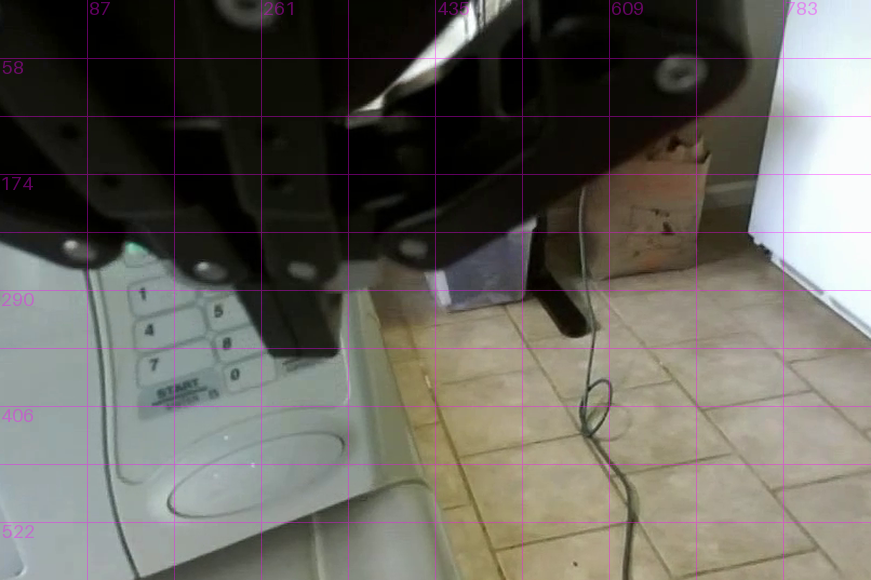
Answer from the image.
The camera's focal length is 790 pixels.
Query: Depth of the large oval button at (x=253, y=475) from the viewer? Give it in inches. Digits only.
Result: 11.0
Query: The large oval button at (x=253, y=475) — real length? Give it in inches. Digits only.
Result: 2.5
